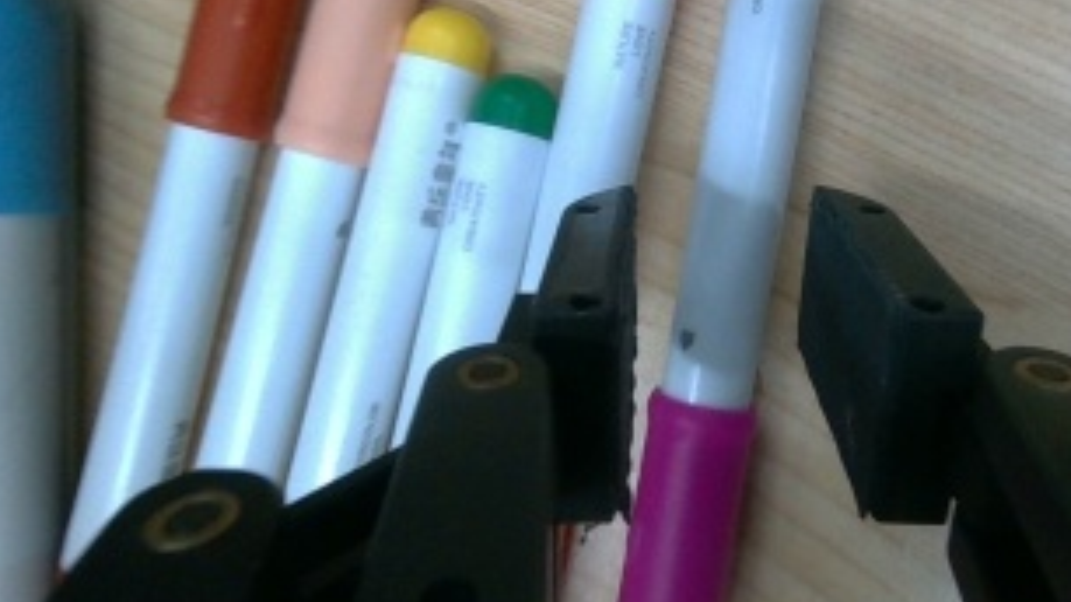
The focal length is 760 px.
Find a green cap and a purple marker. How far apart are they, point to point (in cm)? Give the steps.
Green cap: pixel (516, 99), depth ≈ 12.5 cm
Purple marker: pixel (701, 418), depth ≈ 11.6 cm
Gap in the image plane ≈ 5.8 cm
Depth gap = 12.5 − 11.6 = 0.9 cm
Straight-line distance = √(gap in the image plane² + depth gap²) = √(5.8² + 0.9²) = 5.9 cm
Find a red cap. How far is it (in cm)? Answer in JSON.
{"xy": [243, 29], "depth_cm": 13.5}
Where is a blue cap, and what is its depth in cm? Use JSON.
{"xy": [5, 43], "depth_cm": 13.8}
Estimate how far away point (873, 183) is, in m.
0.127
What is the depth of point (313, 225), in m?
0.129
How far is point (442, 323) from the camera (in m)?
0.125
